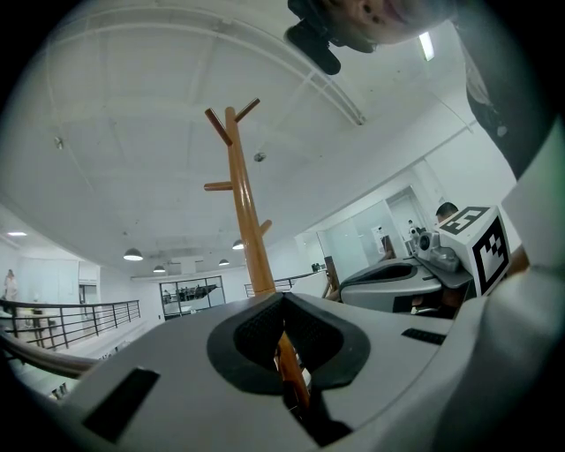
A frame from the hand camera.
Q1. Need depth of point (222,271) from the camera.
A1. 6.34 m

Q2. Next, the distance between point (351,130) and point (221,177).
A2. 3.00 m

Q3. Point (209,173) vs point (358,296): how much deeper into the scene is the first?
A3. 2.42 m

